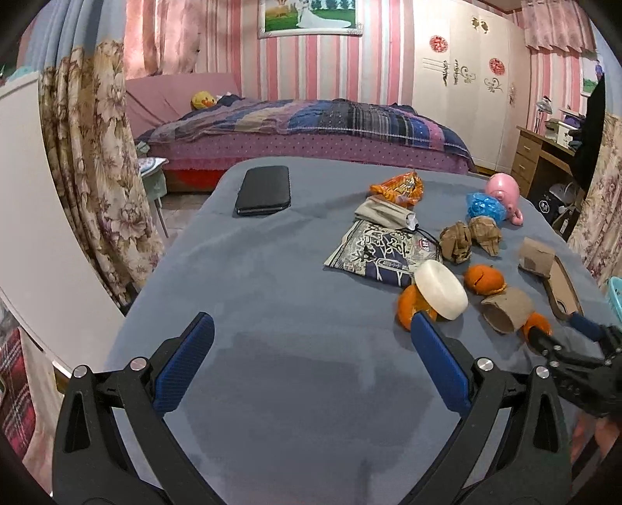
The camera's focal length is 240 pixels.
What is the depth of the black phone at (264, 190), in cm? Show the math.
Physical size ≈ 8.1 cm
Endpoints: (238, 192), (290, 189)
Size in the image = √((290 - 238)² + (192 - 189)²) = 52 px
Depth = focal length × physical size / size in the image = 240 × 8.1 / 52 = 37.4 cm
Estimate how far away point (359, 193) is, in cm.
34.6
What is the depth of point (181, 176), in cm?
141.3
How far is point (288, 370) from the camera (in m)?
0.16
